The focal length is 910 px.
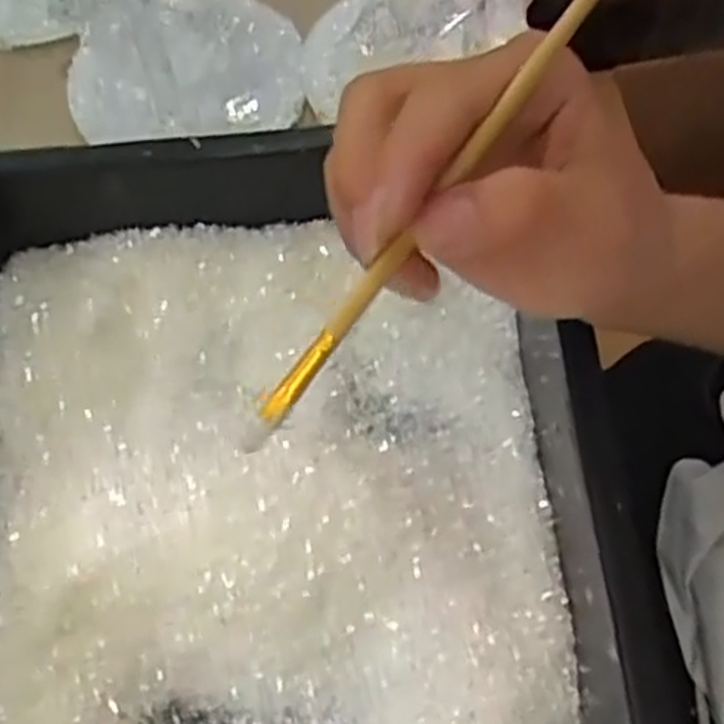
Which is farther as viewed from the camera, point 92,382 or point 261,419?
point 92,382

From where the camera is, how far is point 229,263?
42.3 centimetres

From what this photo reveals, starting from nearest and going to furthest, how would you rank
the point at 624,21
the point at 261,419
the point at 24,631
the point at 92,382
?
the point at 261,419
the point at 24,631
the point at 92,382
the point at 624,21

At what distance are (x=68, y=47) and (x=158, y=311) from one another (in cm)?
19.3

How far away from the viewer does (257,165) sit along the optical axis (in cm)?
38.9

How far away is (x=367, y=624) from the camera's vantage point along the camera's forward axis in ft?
1.235

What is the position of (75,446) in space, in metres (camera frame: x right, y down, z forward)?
(-0.122, 0.036, 0.392)

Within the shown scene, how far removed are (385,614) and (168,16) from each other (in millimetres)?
281

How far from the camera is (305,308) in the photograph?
42.8cm

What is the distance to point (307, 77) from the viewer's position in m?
0.503

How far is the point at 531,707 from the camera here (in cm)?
36.0

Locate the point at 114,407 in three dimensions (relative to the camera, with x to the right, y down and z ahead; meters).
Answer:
(-0.109, 0.020, 0.405)

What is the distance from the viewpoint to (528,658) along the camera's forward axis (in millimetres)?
361

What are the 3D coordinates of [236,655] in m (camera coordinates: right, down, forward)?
(-0.051, 0.119, 0.374)

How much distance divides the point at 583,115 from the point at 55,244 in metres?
0.269

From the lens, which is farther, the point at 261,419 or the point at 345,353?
the point at 345,353

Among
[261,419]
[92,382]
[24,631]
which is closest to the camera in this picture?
[261,419]

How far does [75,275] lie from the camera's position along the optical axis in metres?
0.423

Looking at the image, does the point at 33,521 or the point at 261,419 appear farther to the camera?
the point at 33,521

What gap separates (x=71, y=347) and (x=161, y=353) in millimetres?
39

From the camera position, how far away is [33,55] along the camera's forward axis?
0.524m

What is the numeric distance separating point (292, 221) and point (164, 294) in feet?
0.224

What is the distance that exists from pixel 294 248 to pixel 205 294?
1.82 inches
